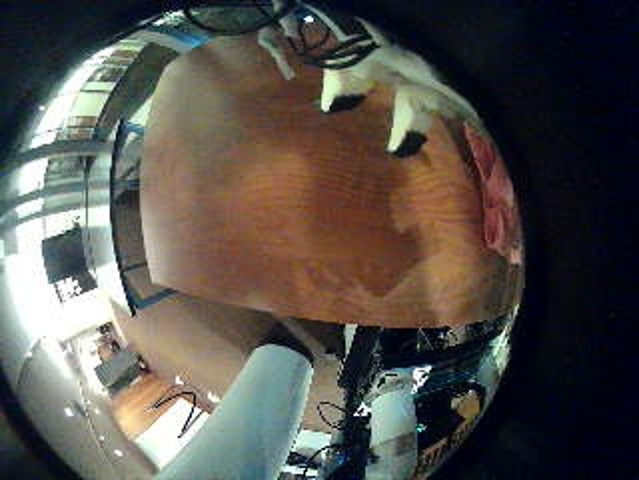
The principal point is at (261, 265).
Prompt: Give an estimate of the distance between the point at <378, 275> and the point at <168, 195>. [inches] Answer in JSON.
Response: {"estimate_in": 11.6}

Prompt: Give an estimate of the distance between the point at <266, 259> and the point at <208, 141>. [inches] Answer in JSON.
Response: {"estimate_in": 6.7}

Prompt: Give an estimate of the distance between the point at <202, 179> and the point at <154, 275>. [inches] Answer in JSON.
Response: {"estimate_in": 8.6}

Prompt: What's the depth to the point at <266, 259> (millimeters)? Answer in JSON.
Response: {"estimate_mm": 164}

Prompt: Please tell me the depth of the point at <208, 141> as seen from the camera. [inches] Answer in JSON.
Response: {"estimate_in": 5.9}

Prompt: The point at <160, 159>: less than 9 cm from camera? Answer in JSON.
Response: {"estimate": false}

